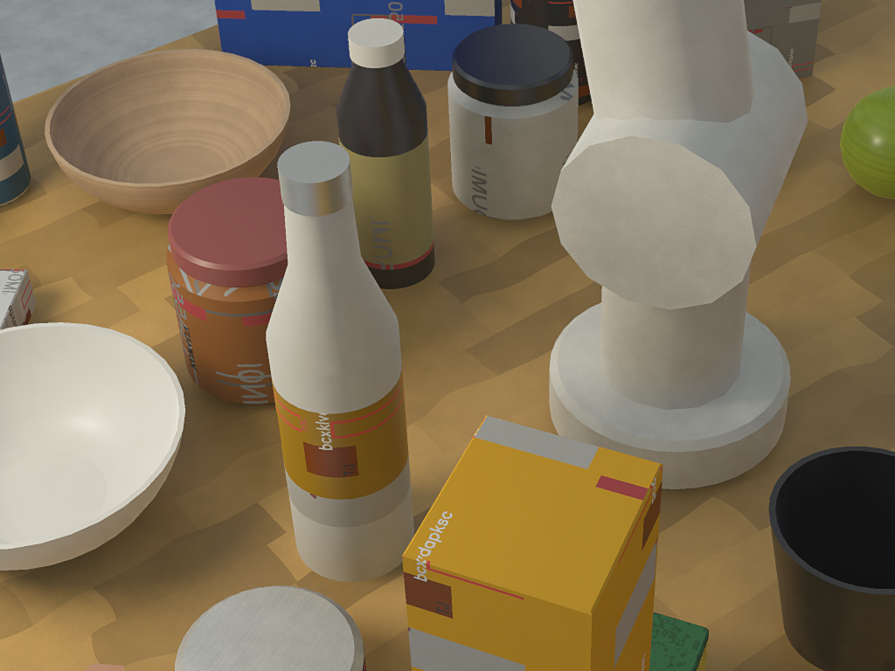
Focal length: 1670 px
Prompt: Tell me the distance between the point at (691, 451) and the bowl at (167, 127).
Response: 45.8 centimeters

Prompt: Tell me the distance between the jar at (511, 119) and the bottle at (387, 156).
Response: 9.2 centimeters

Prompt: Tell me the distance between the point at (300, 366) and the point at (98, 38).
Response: 212.7 centimeters

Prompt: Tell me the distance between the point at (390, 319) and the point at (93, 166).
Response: 40.0 centimeters

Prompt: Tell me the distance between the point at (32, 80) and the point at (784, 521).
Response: 210.5 centimeters

